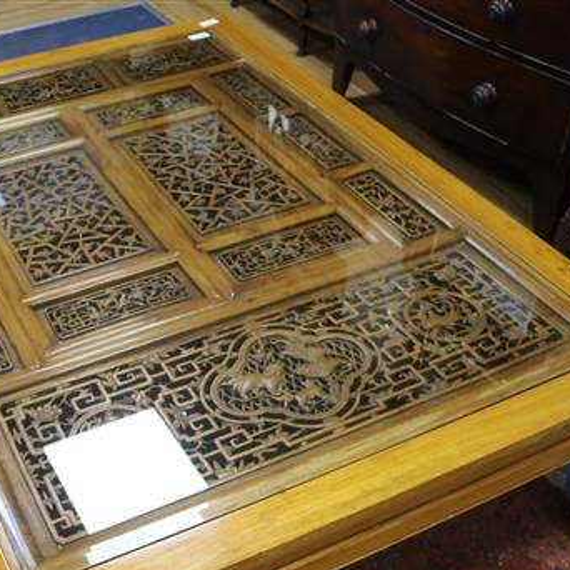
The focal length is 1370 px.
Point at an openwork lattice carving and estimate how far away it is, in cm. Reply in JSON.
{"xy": [297, 372], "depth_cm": 183.2}
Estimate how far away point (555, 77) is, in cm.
253.0
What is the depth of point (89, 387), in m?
1.813
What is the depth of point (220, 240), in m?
2.061
